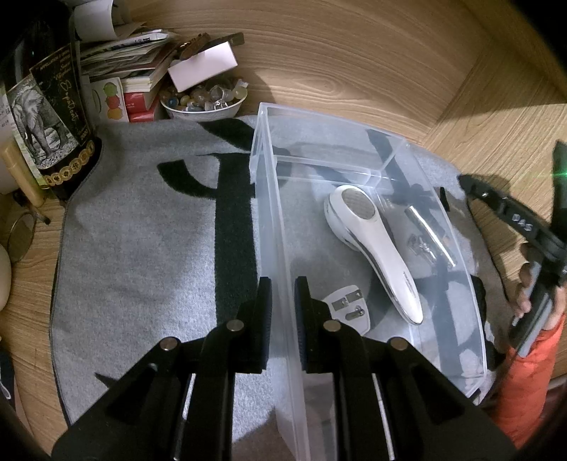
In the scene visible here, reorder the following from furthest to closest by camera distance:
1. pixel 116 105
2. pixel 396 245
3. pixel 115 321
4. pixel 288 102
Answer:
pixel 288 102 > pixel 396 245 > pixel 116 105 > pixel 115 321

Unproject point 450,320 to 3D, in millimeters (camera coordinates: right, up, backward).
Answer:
(149, -80, -141)

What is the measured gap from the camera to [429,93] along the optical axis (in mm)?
294

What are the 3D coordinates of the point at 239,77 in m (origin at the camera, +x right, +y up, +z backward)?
(-0.063, 0.219, -0.252)

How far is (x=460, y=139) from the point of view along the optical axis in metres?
0.305

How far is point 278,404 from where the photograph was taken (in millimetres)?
112

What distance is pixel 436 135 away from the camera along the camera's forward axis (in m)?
0.362

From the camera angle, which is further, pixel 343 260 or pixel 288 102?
pixel 288 102

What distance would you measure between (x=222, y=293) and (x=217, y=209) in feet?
0.244

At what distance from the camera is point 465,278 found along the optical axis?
13.1cm

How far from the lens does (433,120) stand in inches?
13.85

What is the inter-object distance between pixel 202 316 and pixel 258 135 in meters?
0.143

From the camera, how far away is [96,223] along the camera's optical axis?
144 millimetres

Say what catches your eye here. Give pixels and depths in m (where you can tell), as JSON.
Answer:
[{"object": "grey mat", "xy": [142, 248], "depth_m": 0.150}, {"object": "wooden floor", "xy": [354, 64], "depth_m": 0.253}, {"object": "bowl", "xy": [204, 110], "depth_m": 0.197}, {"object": "bottle", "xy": [46, 117]}, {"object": "clear bin", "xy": [440, 221]}, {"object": "plug", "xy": [349, 301], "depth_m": 0.142}]

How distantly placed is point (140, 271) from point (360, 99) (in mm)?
395

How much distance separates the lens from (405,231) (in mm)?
208

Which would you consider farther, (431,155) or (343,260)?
(431,155)

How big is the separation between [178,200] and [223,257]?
68 millimetres
